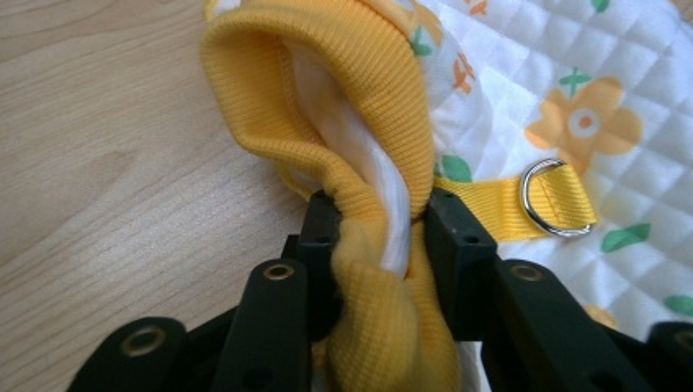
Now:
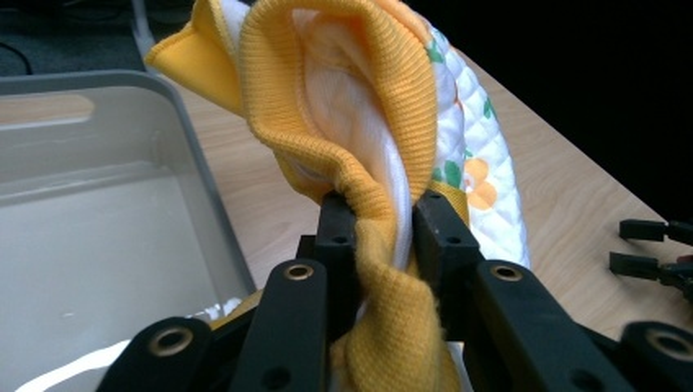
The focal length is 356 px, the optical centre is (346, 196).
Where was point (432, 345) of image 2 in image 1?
moved
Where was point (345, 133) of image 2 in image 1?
moved
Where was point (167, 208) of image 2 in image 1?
out of view
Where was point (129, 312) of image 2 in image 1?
out of view
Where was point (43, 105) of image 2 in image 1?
out of view
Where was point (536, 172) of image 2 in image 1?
out of view
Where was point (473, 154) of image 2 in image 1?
moved
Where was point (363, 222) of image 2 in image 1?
moved
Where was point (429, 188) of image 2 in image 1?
moved
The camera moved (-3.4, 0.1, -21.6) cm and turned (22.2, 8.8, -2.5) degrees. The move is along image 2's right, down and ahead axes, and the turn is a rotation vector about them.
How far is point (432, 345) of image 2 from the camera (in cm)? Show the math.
Same point in image 1: it moved, so can't triangulate
Depth ≈ 6.7 cm
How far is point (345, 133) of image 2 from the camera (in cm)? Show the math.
Same point in image 1: it moved, so can't triangulate
Depth ≈ 10.1 cm
